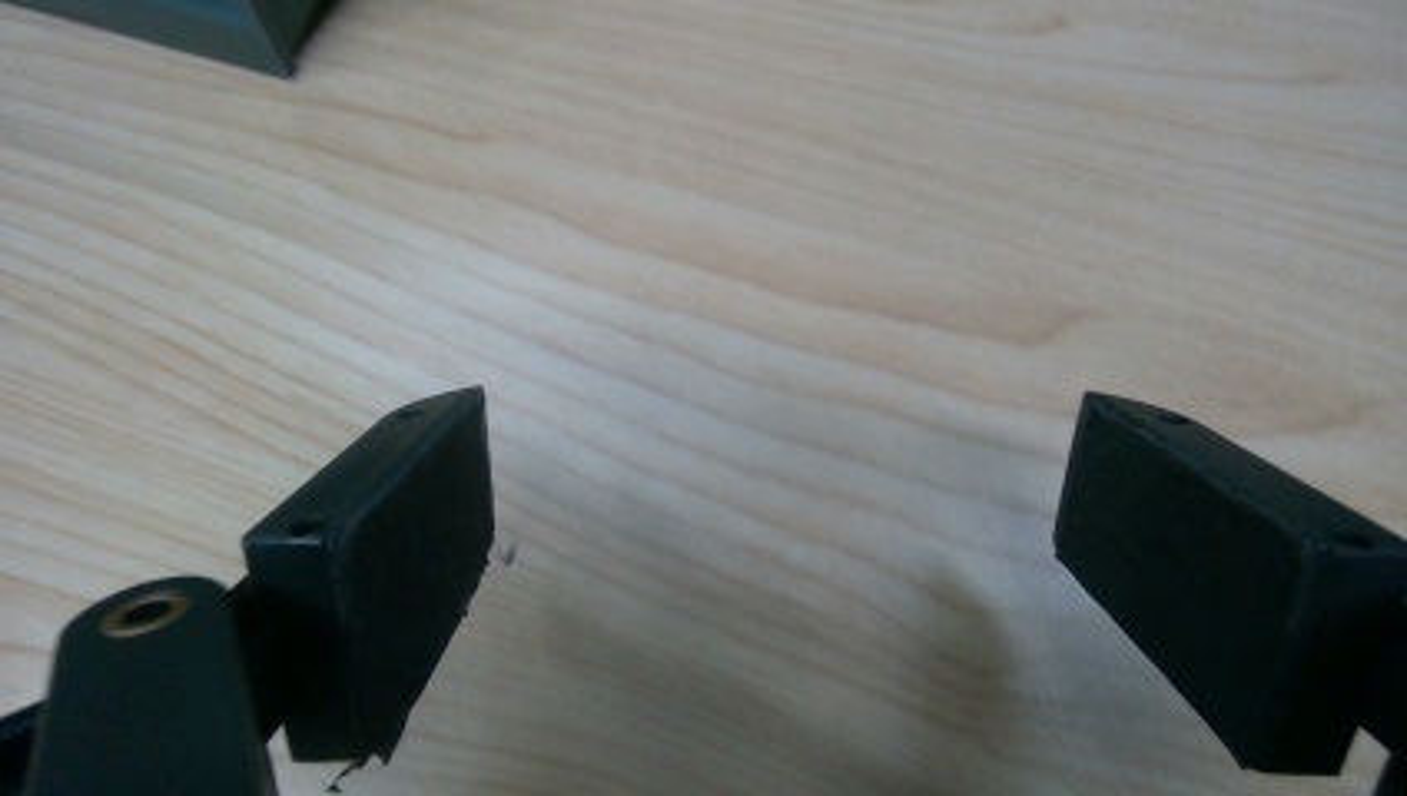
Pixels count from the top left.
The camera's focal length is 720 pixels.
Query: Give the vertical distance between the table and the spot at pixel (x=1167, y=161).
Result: It's 0.000 m up.
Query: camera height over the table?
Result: The camera is at 0.116 m.
